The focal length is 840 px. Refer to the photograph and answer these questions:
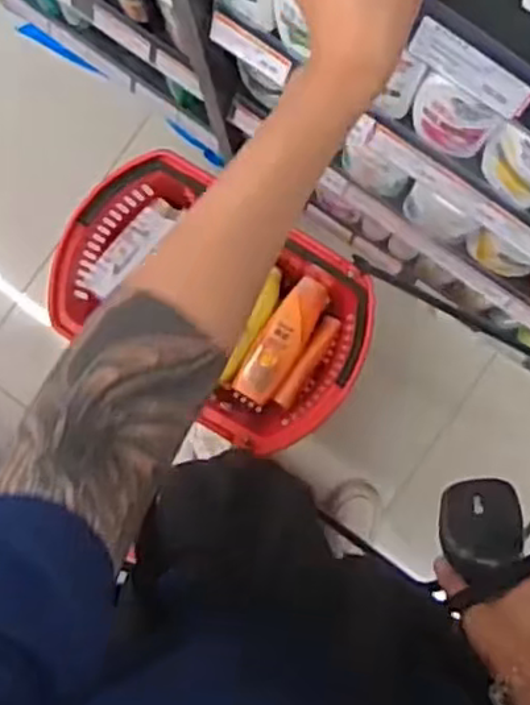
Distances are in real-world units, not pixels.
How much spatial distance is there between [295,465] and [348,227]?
1.543ft

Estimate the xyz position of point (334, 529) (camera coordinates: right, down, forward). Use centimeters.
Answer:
(9.3, 23.7, 112.5)

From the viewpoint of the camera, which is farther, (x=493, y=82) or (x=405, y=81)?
(x=405, y=81)

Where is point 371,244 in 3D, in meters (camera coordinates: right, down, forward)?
(0.185, -0.188, 1.453)

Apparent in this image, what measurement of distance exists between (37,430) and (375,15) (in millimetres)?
270

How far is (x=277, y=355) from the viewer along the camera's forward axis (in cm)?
133.2

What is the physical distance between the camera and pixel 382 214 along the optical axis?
3.781 ft

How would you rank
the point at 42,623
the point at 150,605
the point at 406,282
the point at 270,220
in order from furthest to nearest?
the point at 406,282
the point at 150,605
the point at 270,220
the point at 42,623

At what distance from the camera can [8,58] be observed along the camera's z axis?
177.3cm

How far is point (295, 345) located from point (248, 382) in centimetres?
9.6

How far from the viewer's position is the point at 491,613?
24.09 inches

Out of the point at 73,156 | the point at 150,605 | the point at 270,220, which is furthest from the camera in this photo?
the point at 73,156

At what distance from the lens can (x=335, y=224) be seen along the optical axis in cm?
145.4

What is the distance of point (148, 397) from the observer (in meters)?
0.404

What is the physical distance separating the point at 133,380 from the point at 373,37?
0.715 ft

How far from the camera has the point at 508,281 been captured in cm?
112.4

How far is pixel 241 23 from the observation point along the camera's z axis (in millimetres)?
842

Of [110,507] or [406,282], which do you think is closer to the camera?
[110,507]

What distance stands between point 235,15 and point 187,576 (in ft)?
1.799

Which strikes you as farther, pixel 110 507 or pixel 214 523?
pixel 214 523

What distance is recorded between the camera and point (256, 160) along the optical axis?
0.435 meters

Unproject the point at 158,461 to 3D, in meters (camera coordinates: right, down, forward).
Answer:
(-0.052, 0.053, 0.411)

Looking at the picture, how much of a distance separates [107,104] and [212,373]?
152.9cm
